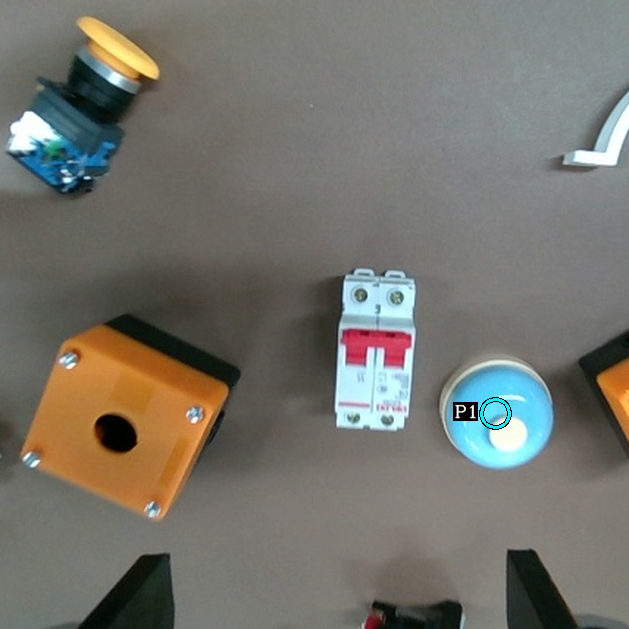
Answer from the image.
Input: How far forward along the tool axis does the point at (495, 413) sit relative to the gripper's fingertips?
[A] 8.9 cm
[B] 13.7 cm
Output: [B] 13.7 cm
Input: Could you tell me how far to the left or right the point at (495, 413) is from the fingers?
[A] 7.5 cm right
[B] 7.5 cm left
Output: [A] 7.5 cm right
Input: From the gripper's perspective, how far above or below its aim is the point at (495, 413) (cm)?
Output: 1.3 cm up
